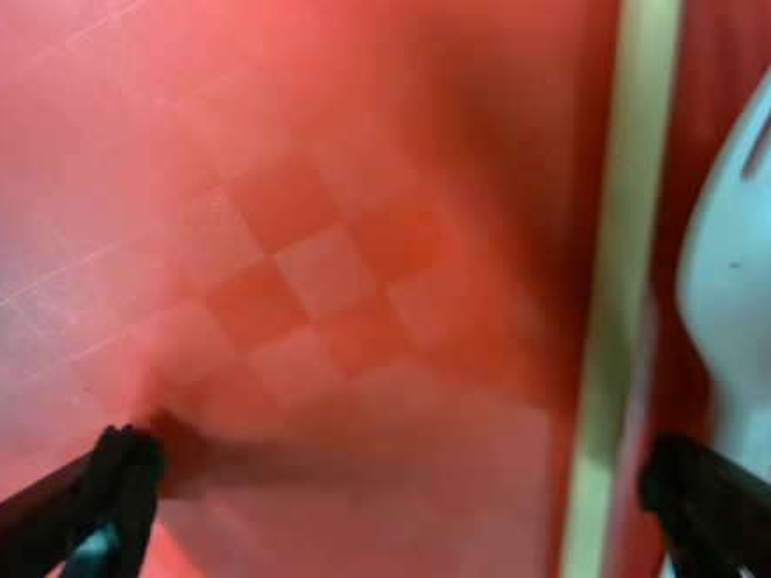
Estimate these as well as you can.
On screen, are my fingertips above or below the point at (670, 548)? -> Above
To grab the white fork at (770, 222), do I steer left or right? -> Right
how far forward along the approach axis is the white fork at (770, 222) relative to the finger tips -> 0.8 cm
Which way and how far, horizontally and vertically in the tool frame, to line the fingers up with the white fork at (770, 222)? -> Right by 5.5 cm, then up by 4.0 cm
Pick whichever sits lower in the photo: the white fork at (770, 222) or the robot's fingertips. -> The robot's fingertips
